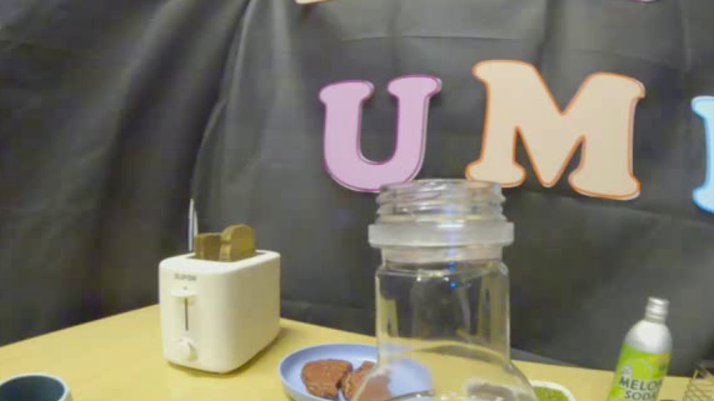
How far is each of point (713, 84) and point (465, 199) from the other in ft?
2.891

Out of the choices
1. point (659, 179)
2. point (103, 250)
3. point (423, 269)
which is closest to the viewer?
point (423, 269)

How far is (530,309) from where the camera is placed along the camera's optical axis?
0.733 metres

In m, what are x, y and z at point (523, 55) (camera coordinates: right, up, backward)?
(0.321, 0.374, -0.776)

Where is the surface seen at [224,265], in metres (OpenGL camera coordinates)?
(-0.186, -0.093, -0.545)

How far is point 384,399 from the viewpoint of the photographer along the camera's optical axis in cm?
10.0

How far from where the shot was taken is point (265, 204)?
110.6 centimetres

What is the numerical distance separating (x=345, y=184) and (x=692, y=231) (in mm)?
761

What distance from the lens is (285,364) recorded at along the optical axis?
0.505 meters

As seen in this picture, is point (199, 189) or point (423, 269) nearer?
point (423, 269)

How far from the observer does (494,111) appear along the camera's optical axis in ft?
2.619

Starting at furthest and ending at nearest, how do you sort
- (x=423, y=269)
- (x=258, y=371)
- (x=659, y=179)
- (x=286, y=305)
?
(x=286, y=305), (x=659, y=179), (x=258, y=371), (x=423, y=269)

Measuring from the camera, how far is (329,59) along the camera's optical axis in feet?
3.428

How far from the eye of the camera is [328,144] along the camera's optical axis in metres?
1.019

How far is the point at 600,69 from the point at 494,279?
82.1 centimetres

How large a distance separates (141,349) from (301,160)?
64.3 cm

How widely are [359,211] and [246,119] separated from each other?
500 mm

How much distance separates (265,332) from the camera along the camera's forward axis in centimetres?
62.6

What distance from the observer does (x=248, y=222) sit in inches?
44.52

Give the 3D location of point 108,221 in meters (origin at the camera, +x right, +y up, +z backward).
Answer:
(-0.616, -0.013, -0.875)

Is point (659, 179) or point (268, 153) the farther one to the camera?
point (268, 153)

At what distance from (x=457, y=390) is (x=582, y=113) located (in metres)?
0.782

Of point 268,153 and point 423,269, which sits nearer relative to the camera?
point 423,269
